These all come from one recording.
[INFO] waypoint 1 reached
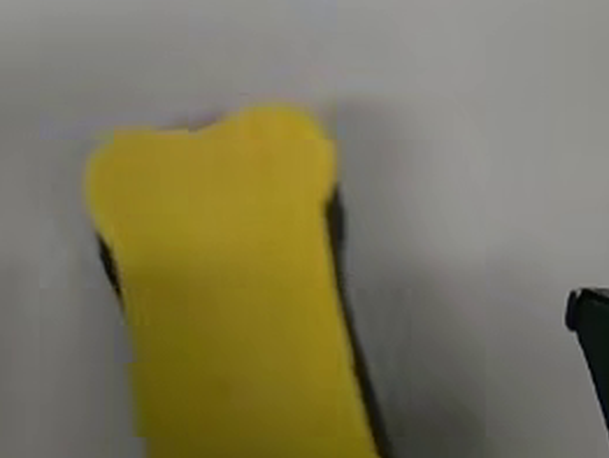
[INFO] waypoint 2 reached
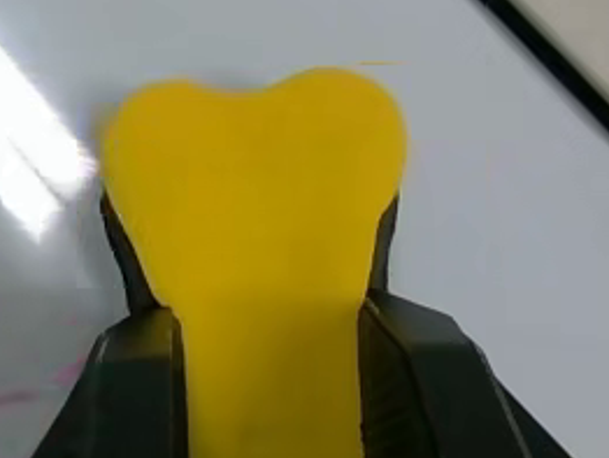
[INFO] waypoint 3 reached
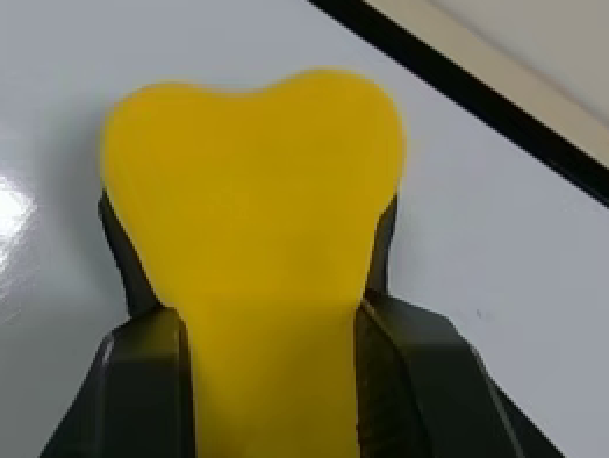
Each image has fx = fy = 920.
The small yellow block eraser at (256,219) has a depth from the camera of 10.2 cm.
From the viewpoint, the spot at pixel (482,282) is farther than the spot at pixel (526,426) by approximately 4.4 cm.
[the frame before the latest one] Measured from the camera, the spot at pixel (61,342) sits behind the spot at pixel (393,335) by 2.8 cm.
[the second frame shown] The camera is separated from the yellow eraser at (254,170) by 10.3 cm.
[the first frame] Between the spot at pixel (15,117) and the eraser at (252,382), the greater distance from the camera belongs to the spot at pixel (15,117).
